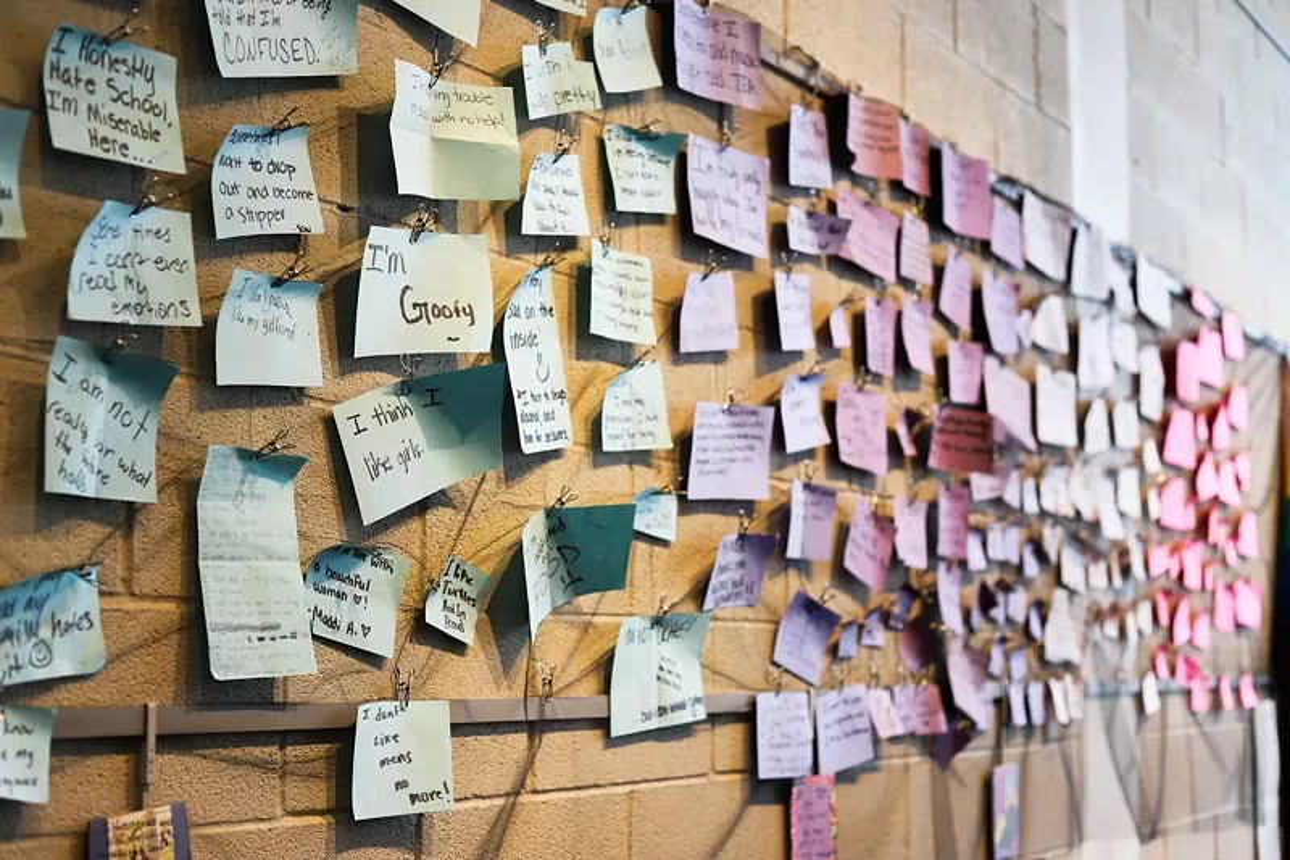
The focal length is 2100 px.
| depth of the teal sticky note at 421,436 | 4.3 feet |
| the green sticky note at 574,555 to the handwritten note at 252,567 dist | 0.8 feet |
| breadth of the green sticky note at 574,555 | 0.3 feet |
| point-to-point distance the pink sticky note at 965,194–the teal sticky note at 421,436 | 2.3 feet |
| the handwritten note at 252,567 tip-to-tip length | 0.4 feet |
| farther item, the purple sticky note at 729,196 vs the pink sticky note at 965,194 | the pink sticky note |
